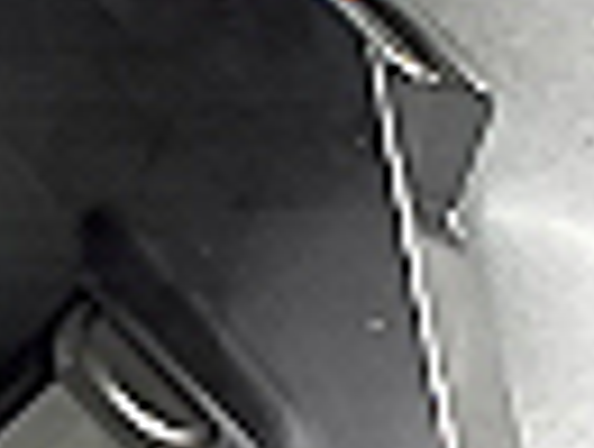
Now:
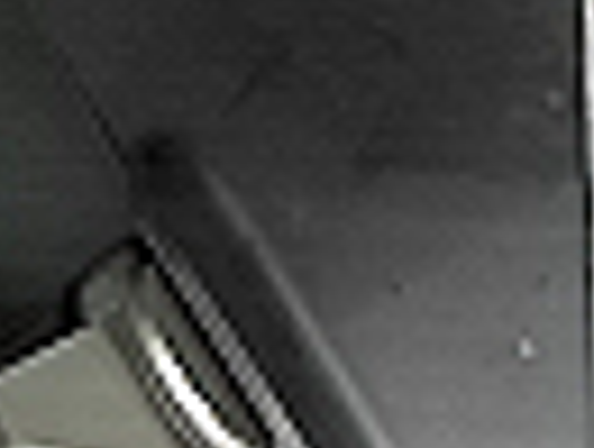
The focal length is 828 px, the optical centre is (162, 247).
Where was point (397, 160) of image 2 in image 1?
[262, 200]
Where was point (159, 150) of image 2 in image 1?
[93, 220]
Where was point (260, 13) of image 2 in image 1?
[145, 101]
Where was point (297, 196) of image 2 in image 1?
[198, 236]
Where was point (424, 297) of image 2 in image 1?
[298, 298]
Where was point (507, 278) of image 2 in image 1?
[351, 277]
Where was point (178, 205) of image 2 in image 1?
[117, 254]
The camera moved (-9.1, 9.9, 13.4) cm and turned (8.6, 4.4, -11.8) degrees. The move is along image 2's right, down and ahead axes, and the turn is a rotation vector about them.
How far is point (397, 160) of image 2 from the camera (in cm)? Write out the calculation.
Same point in image 1: (262, 200)
Lens distortion: small
Corrected for the turn = (262, 200) rotated by (-8.6, -4.4, 11.8) degrees = (193, 339)
Parallax in x = 193 - 397 = -204 px
Pixels from centre = 193 - 162 = 31 px
Depth = (focal length * move right - pixels from centre * move ahead) / parallax = (828 * (-9.1) - 31 * 13.4) / (-204) = (-7534.8 - 415.4) / (-204) = -7950.2 / (-204) = 39.0 cm
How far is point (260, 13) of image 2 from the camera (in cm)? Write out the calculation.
Same point in image 1: (145, 101)
Lens distortion: small
Corrected for the turn = (145, 101) rotated by (-8.6, -4.4, 11.8) degrees = (99, 219)
Parallax in y = 219 - 13 = 206 px
Pixels from centre = 219 - 247 = -28 px
Depth = (focal length * move down - pixels from centre * move ahead) / parallax = (828 * 9.9 - (-28) * 13.4) / 206 = (8197.2 - (-375.2)) / 206 = 8572.4 / 206 = 41.6 cm
